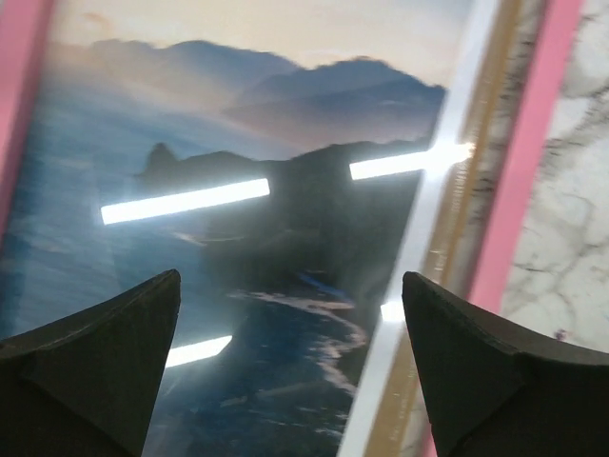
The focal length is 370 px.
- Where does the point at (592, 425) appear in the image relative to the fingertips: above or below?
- In the image, the point at (592, 425) is below the fingertips.
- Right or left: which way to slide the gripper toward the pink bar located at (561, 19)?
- My answer: right.
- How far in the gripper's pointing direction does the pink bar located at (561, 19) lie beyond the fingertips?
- I'd say 183 millimetres.
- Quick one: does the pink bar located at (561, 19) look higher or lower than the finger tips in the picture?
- In the picture, the pink bar located at (561, 19) appears higher than the finger tips.
